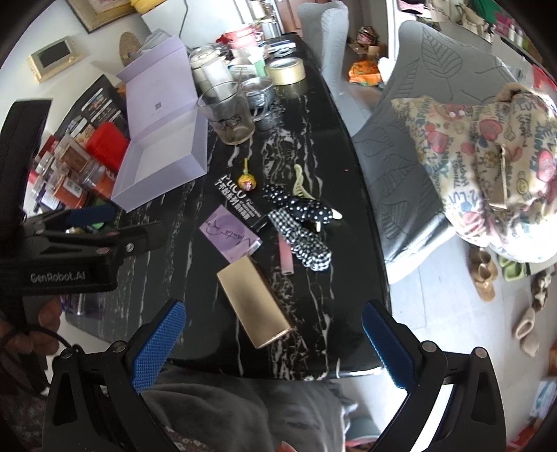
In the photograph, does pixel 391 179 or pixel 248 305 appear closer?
pixel 248 305

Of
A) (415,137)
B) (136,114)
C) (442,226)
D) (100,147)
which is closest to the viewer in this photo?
(415,137)

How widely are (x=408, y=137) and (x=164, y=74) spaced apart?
64.1cm

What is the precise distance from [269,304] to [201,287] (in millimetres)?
123

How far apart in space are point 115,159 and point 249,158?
0.390 meters

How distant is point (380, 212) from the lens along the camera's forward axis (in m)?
0.446

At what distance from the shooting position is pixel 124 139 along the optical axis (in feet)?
1.426

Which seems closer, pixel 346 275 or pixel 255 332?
pixel 255 332

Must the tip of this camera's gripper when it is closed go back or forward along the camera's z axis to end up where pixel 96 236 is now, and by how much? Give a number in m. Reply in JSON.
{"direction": "back", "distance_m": 0.043}

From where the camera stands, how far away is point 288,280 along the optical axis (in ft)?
0.868

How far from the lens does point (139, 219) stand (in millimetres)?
386

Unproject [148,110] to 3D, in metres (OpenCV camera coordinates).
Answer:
(-0.342, -0.347, 0.432)

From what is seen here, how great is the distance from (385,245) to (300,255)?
27.6cm

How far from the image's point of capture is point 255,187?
0.336 meters

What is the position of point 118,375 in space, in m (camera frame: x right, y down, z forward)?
(-0.054, 0.047, 0.047)

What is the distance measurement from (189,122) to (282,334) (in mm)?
536

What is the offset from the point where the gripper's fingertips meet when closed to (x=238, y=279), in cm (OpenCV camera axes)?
(-4.2, 1.1, 11.0)

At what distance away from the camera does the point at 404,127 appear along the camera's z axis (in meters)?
0.363

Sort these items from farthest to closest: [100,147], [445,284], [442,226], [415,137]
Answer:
[445,284]
[100,147]
[442,226]
[415,137]

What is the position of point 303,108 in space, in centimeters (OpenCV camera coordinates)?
(6.3, -27.5, 39.5)

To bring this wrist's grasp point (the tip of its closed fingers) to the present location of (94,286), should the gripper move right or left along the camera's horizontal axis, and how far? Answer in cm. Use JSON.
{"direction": "left", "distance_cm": 8.2}

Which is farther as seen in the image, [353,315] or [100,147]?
[100,147]

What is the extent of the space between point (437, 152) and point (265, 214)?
0.880ft

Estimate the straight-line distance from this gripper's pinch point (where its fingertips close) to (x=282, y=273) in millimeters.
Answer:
141

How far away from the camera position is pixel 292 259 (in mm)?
273

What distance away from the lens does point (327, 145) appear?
336 millimetres

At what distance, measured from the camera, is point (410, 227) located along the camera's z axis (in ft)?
1.174
